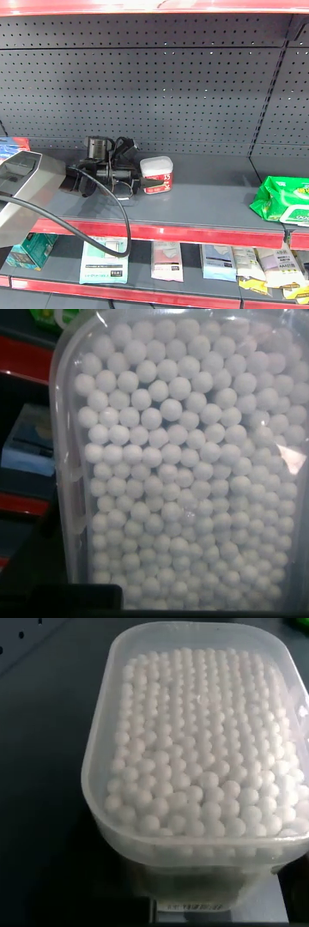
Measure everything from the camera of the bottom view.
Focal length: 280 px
The spot at pixel (304, 667) lies at roughly 23.7 centimeters from the camera.
Relative to the spot at pixel (56, 802), the spot at pixel (19, 704) is further back by 4.1 centimeters.
The Euclidean distance from the spot at pixel (76, 796) to the spot at pixel (12, 806) measures 3.2 centimeters.
The difference in camera distance, the spot at pixel (63, 668) minus the spot at pixel (12, 806), is 7.2 centimeters.
The estimated depth of the spot at pixel (76, 796) from the camera is 15.9 centimeters.
The spot at pixel (19, 704) and the spot at pixel (63, 668) are 5.0 centimeters apart.
The distance between the lens and the spot at pixel (19, 673) is 21.7 centimeters.
